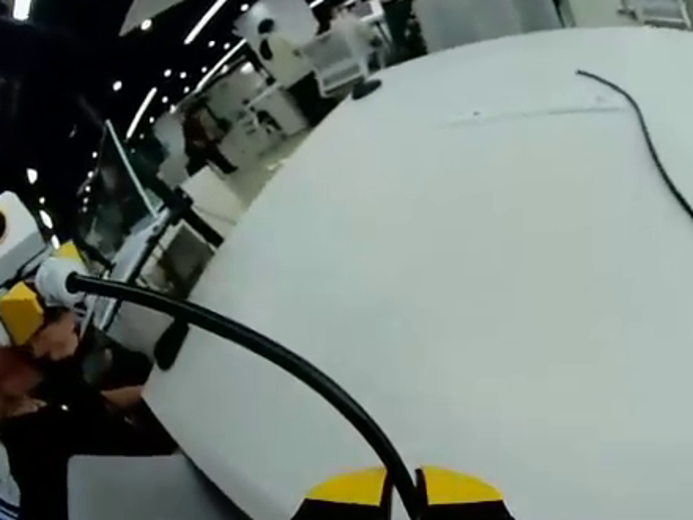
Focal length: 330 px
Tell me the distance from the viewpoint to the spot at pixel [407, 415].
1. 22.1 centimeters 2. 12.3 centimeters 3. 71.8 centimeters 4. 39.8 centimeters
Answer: 1
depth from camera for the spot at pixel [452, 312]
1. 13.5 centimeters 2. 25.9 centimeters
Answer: 2
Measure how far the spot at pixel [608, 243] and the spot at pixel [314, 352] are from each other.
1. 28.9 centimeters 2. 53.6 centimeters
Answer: 1
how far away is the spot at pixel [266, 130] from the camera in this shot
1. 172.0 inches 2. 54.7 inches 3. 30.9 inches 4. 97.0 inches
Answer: 1
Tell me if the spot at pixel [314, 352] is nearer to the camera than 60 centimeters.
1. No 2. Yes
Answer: 2
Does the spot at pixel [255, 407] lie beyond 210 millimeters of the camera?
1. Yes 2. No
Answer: 1
